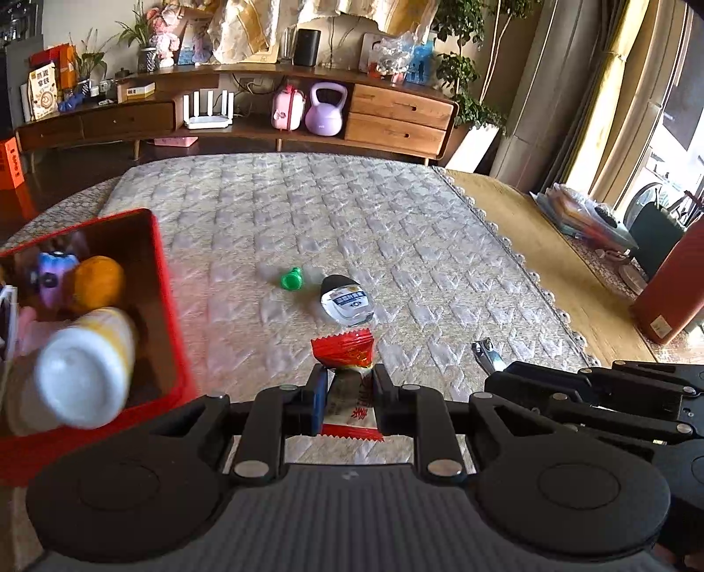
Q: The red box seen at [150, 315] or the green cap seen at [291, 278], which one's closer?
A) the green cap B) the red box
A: B
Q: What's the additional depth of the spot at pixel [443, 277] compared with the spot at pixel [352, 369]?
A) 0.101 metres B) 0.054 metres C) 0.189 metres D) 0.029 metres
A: C
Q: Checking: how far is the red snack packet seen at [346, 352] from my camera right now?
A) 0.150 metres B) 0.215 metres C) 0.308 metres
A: A
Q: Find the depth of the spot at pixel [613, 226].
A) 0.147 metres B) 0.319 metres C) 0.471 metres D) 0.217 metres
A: C
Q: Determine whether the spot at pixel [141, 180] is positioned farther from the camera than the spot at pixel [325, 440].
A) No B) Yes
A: B
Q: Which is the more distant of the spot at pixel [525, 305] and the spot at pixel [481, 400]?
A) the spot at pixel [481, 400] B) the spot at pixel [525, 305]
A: B
